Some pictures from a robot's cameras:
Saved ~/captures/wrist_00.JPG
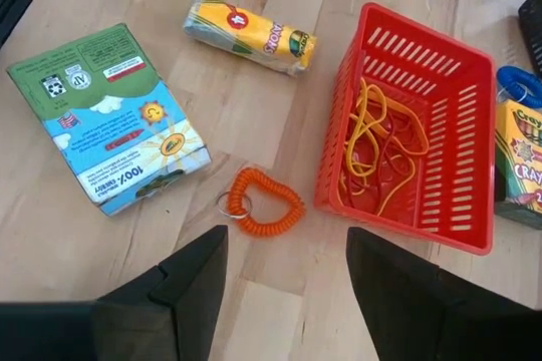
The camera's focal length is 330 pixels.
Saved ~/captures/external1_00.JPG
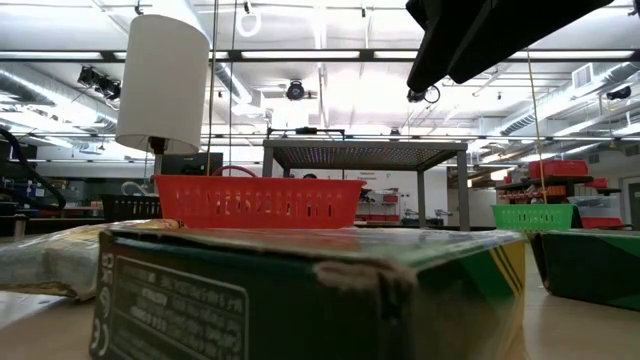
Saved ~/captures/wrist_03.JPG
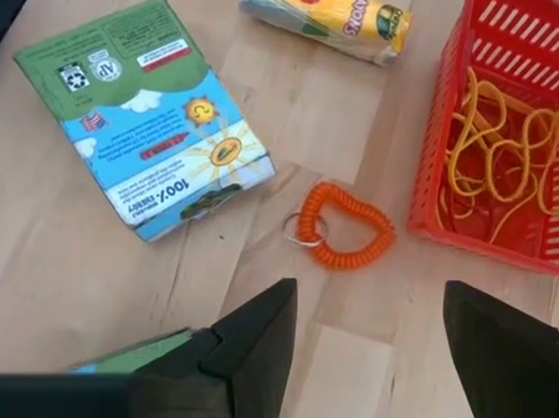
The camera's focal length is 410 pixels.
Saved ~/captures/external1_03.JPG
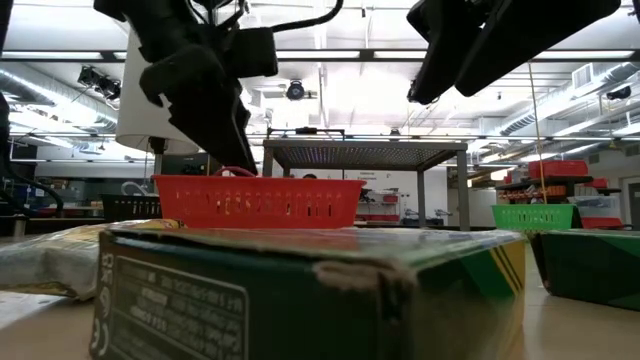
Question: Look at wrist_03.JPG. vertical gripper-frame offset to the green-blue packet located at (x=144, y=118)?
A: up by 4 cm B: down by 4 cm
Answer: A

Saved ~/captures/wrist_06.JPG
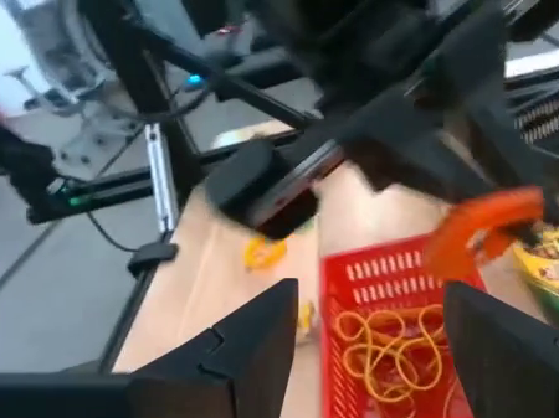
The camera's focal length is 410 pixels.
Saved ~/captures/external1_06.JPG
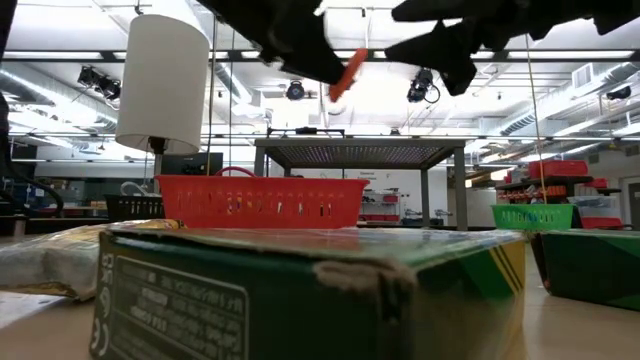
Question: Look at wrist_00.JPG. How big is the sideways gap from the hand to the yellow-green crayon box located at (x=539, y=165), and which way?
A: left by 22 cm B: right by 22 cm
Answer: B

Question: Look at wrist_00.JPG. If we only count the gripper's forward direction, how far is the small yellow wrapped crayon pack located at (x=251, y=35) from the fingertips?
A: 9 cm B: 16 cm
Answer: B

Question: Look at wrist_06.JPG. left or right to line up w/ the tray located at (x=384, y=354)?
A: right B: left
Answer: A

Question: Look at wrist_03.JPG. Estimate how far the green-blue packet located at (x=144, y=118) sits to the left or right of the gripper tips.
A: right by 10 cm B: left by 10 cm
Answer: B

